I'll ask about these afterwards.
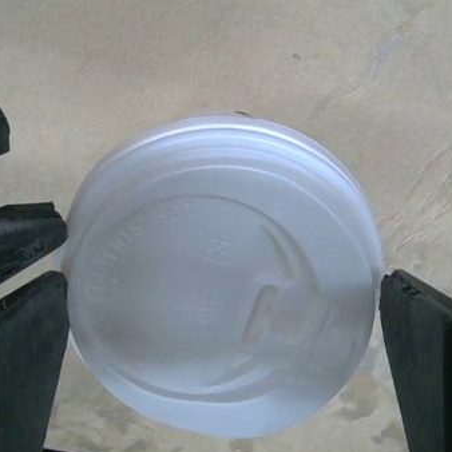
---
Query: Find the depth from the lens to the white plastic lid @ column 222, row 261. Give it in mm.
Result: 144
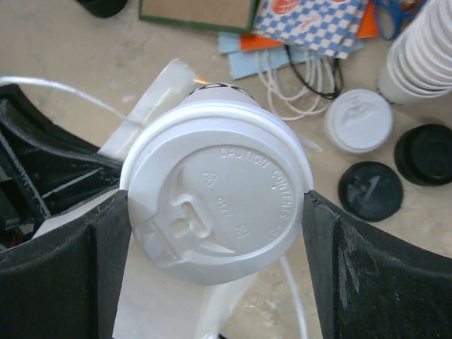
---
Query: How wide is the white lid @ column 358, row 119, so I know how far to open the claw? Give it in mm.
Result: 91
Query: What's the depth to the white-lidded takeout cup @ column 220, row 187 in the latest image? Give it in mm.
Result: 144
